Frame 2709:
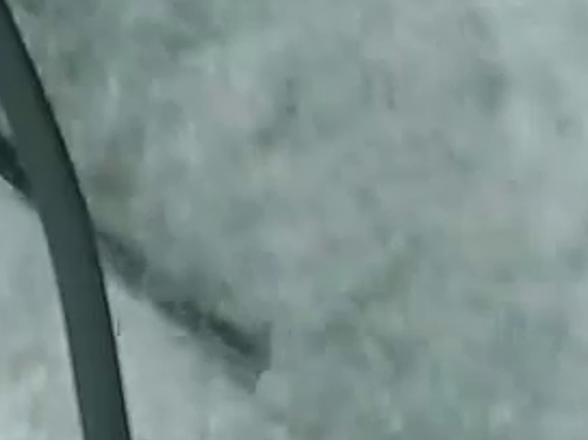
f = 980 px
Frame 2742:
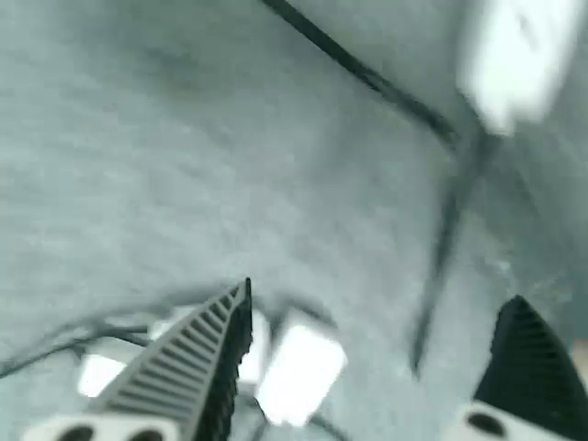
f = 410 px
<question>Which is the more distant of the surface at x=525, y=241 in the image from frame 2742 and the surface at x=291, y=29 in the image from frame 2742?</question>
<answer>surface at x=525, y=241 in the image from frame 2742</answer>
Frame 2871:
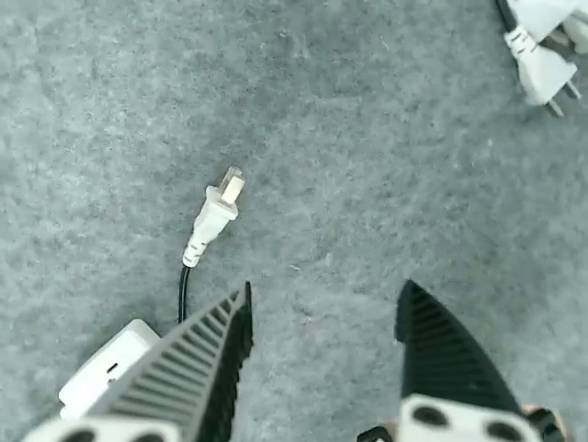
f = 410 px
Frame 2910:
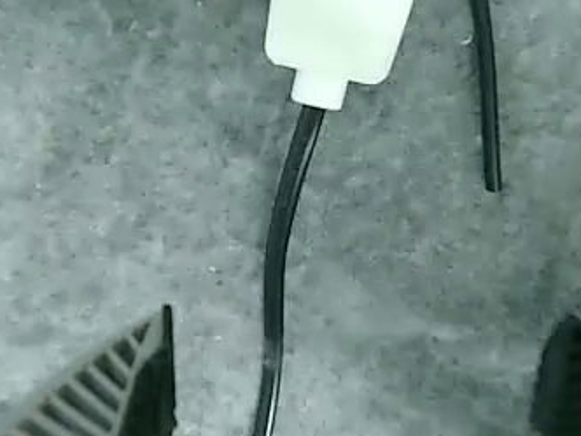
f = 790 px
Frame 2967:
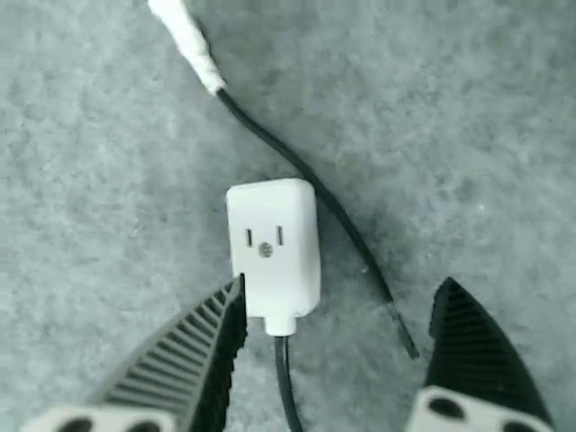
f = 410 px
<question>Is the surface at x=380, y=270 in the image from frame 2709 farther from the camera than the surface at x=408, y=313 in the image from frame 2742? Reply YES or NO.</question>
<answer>NO</answer>
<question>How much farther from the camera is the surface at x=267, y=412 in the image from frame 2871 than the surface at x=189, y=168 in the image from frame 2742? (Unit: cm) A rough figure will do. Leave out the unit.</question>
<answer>4</answer>
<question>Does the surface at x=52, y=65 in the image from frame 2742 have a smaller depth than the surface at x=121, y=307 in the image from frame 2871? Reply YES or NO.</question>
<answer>YES</answer>
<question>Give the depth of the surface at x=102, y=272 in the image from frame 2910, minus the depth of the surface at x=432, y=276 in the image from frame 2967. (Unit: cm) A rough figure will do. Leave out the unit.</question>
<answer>6</answer>
